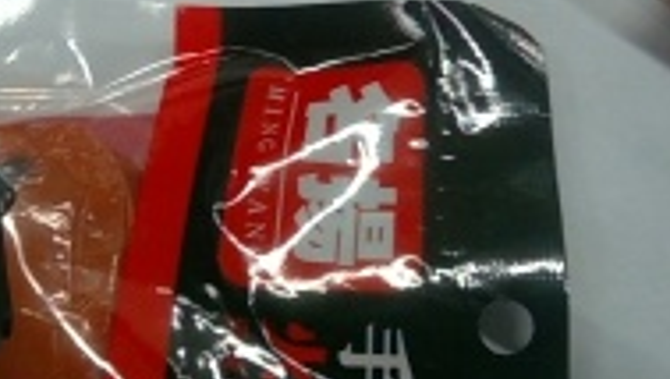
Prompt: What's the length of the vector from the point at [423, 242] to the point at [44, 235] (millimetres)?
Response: 59

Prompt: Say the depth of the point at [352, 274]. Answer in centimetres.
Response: 12.2

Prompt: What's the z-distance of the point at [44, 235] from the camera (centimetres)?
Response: 11.8

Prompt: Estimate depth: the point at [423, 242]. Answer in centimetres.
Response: 12.4

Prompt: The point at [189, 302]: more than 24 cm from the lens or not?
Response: No

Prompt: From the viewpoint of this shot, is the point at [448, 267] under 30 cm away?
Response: Yes

